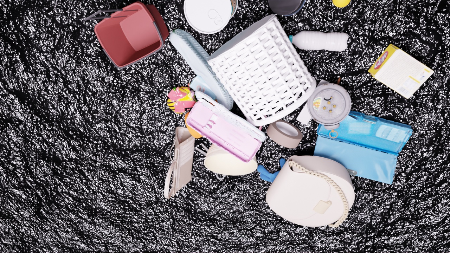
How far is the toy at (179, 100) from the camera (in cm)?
89.8
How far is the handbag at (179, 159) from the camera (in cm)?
91.2
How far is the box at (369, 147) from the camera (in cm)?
88.1
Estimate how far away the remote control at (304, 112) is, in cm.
86.5
